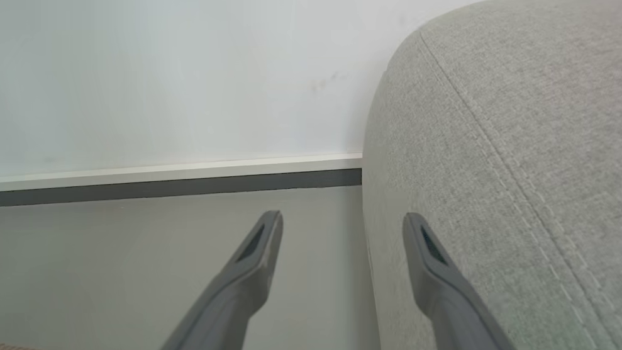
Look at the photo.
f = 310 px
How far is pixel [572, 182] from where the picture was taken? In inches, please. 3.9 inches
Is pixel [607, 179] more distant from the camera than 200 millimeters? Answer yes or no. no
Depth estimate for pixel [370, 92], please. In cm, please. 46.8 centimeters
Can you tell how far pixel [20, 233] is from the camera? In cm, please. 55.5 centimeters
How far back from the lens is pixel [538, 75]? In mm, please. 142 millimeters
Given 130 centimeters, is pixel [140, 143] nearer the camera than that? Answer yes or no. yes
